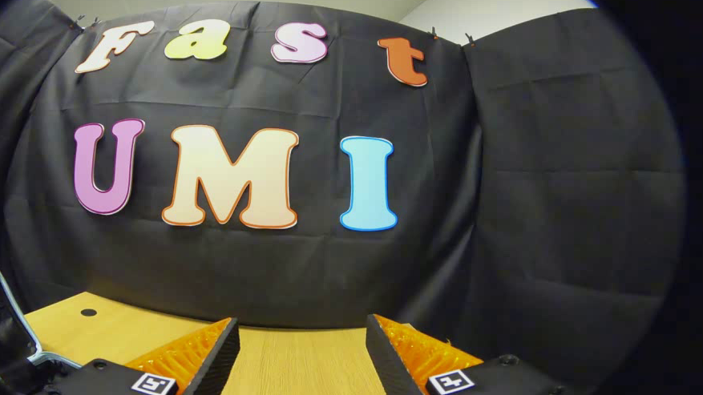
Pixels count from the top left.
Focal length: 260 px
Point (x=195, y=235) to point (x=138, y=275), how far in mm? A rough figure will do. Return JSON.
=> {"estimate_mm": 233}
From this vantage point, how far off is point (x=195, y=235) in mm? A rough figure will do. Return JSON.
=> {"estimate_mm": 543}
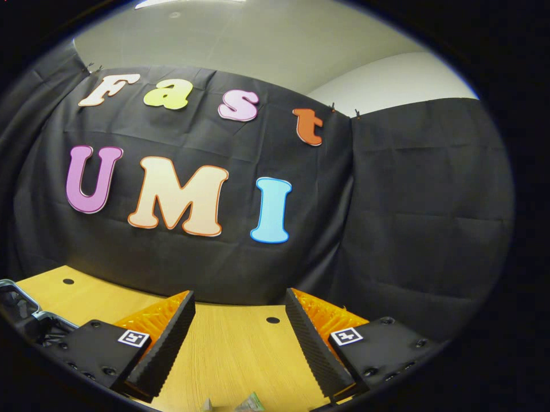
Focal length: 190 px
The tabletop at pixel (x=230, y=348) to point (x=239, y=228), how far in mm? A rough figure will do. Return JSON.
=> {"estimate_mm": 495}
From this vantage point, how far off is the tabletop at pixel (x=230, y=348) in mm? A rough figure will do. Return JSON.
=> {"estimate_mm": 375}
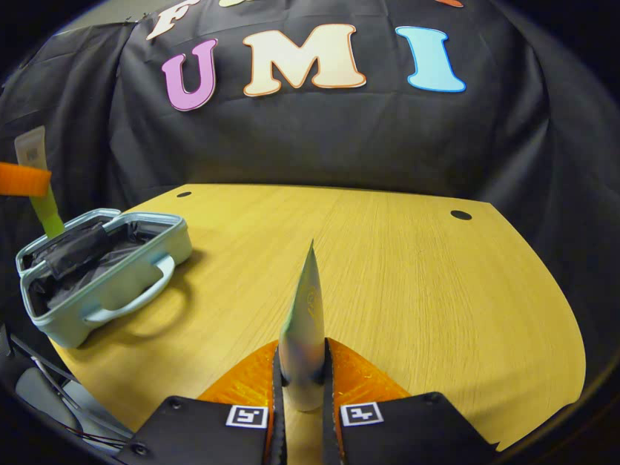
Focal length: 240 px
The suitcase handle at pixel (x=135, y=302) to the wooden table at pixel (x=391, y=262), how far in mm? A rough figure will do. Return JSON.
=> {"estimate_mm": 380}
From this vantage point, how far off is the wooden table at pixel (x=391, y=262) in mm? A rough figure will do. Return JSON.
=> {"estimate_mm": 365}
